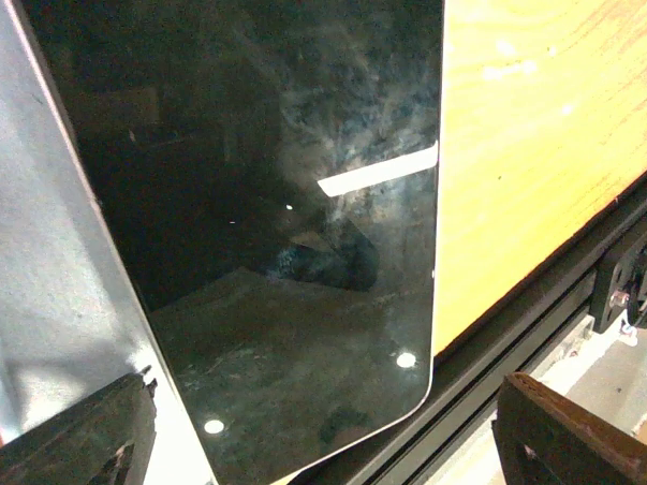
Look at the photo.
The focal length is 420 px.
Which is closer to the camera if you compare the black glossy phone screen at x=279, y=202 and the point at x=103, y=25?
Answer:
the point at x=103, y=25
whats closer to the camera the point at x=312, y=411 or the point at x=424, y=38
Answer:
the point at x=424, y=38
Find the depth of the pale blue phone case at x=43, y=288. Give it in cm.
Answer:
8.0 cm
